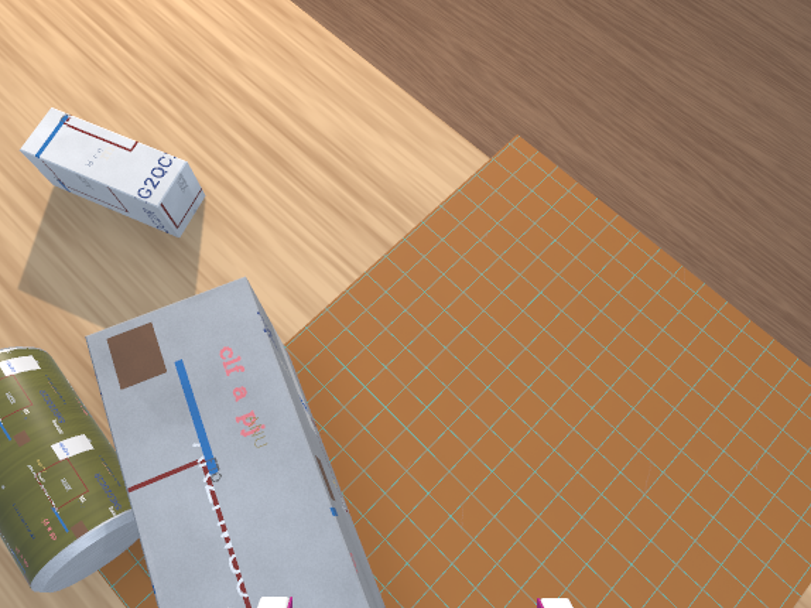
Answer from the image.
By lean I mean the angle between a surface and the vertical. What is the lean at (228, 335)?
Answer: around 90 degrees
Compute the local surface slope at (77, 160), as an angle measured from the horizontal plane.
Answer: around 0 degrees
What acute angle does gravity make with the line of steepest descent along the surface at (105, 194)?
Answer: around 0 degrees
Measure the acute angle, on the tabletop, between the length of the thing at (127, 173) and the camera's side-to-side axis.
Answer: around 23 degrees
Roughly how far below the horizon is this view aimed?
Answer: around 69 degrees
